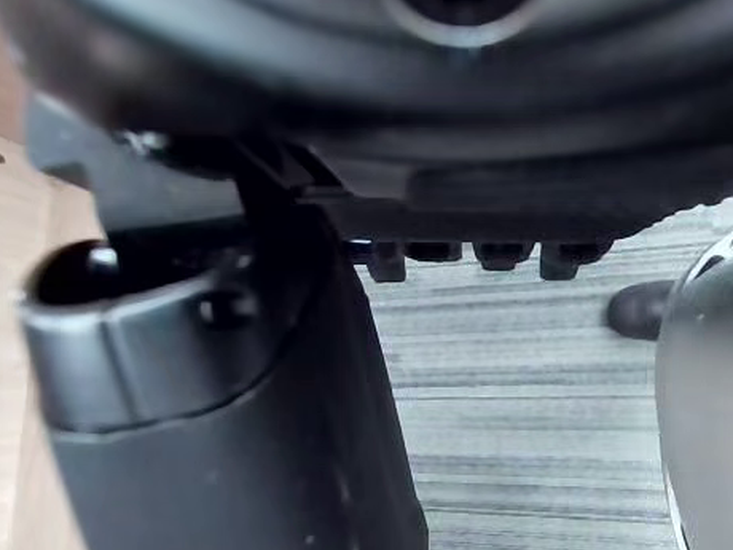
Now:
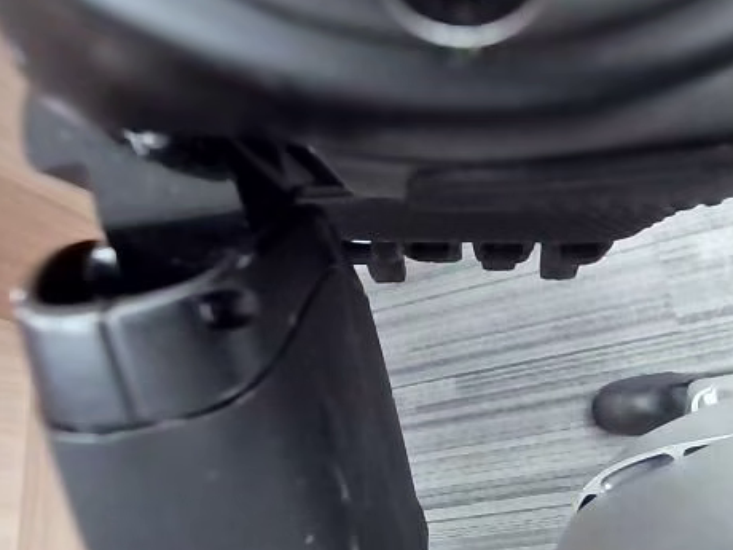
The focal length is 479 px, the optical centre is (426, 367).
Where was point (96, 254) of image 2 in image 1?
on the gripper
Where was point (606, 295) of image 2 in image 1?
hidden
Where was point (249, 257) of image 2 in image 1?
on the gripper
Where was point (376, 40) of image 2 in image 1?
on the gripper
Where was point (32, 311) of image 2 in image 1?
on the gripper
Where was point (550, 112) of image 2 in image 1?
on the gripper
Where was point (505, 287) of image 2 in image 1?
hidden
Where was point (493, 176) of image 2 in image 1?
on the gripper
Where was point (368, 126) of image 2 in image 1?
on the gripper
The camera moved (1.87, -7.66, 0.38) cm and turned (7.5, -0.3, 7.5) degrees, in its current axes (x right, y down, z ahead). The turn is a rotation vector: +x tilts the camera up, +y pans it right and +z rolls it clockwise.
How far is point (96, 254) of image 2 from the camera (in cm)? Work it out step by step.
Same point in image 1: it moves with the camera, so can't triangulate
Estimated depth ~ 5.8 cm
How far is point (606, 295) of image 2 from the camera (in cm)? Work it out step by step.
Same point in image 1: hidden, so can't triangulate
Estimated depth ~ 62.2 cm
